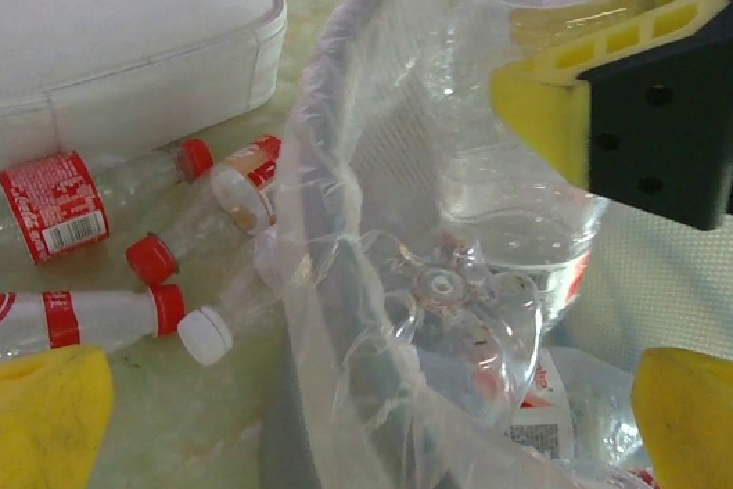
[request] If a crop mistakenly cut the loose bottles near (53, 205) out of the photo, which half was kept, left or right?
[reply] right
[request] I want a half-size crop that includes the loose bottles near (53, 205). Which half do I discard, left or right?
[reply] right
